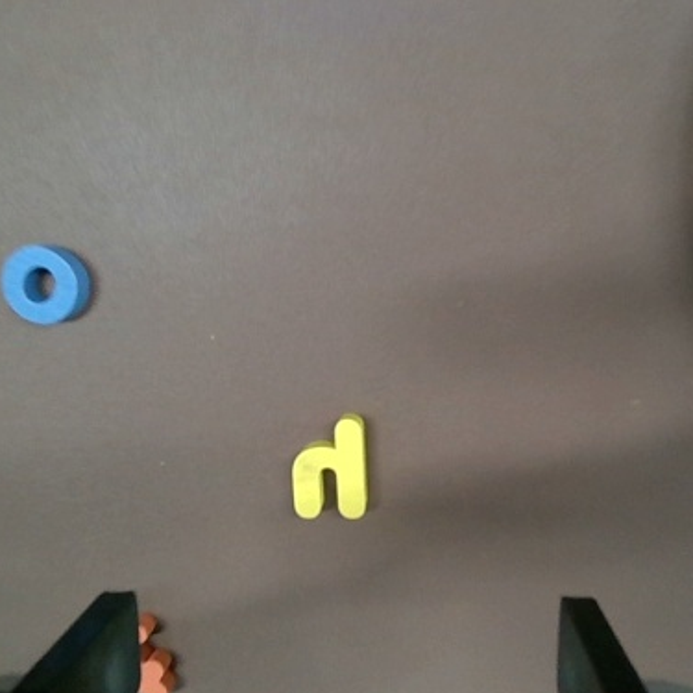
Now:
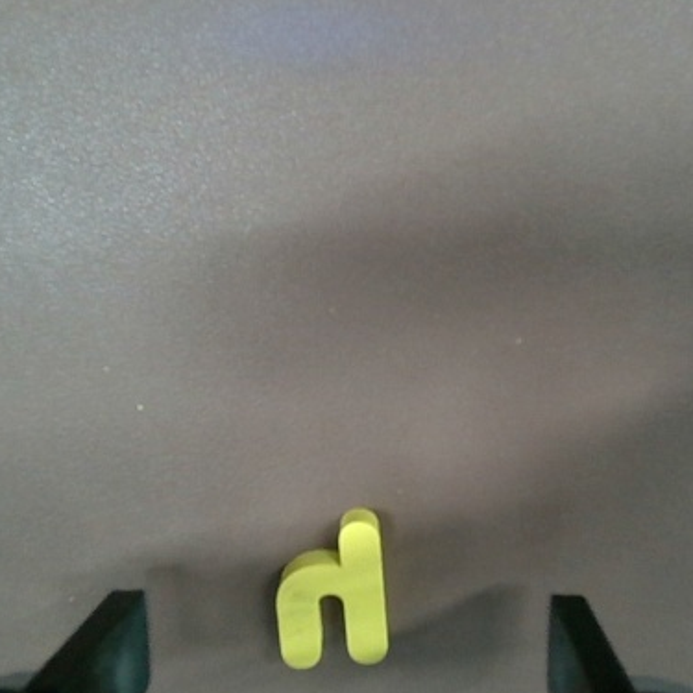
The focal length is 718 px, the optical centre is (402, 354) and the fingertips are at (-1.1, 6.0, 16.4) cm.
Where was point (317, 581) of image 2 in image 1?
[319, 458]
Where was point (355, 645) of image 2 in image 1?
[343, 505]
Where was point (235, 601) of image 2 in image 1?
[266, 468]
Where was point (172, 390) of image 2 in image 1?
[234, 327]
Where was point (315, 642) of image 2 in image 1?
[317, 499]
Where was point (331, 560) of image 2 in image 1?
[329, 445]
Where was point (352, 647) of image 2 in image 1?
[341, 506]
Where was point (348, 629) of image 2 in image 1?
[339, 492]
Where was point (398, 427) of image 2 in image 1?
[378, 360]
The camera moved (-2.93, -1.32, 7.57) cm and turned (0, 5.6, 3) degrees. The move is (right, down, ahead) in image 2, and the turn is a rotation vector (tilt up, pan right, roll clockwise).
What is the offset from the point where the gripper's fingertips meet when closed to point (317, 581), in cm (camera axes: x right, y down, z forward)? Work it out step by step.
In image 1: (319, 458)
Lens distortion: small
With the camera's turn undone = (319, 458) rotated by (0, -5.6, -3) degrees = (253, 466)
Parallax in y = 466 - 581 = -115 px
Pixels from centre = 466 - 354 = 112 px
Depth = (focal length * move down - pixels from centre * move ahead) / parallax = (718 * (-1.32) - 112 * 7.57) / (-115) = (-947.76 - 847.84) / (-115) = -1795.6 / (-115) = 15.6 cm
Right of the camera = (x - centre x) * depth / focal length = (317 - 402) * 15.6 / 718 = -1.8 cm
Down from the camera = (y - centre y) * depth / focal length = (581 - 354) * 15.6 / 718 = 4.9 cm
Offset = (right, down, depth) - fingertips = (-1.8, 4.9, 15.6) - (-1.1, 6.0, 16.4) = (-0.7, -1.1, -0.8) cm
Between the fingers? maybe
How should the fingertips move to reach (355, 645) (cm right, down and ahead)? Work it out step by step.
In image 1: (343, 505)
Lens distortion: small
With the camera's turn undone = (343, 505) rotated by (0, -5.6, -3) degrees = (280, 512)
Parallax in y = 512 - 645 = -133 px
Pixels from centre = 512 - 354 = 158 px
Depth = (focal length * move down - pixels from centre * move ahead) / parallax = (718 * (-1.32) - 158 * 7.57) / (-133) = (-947.76 - 1196.06) / (-133) = -2143.82 / (-133) = 16.1 cm
Right of the camera = (x - centre x) * depth / focal length = (355 - 402) * 16.1 / 718 = -1.1 cm
Down from the camera = (y - centre y) * depth / focal length = (645 - 354) * 16.1 / 718 = 6.5 cm
Offset = (right, down, depth) - fingertips = (-1.1, 6.5, 16.1) - (-1.1, 6.0, 16.4) = (0.0, 0.5, -0.3) cm
Between the fingers? yes
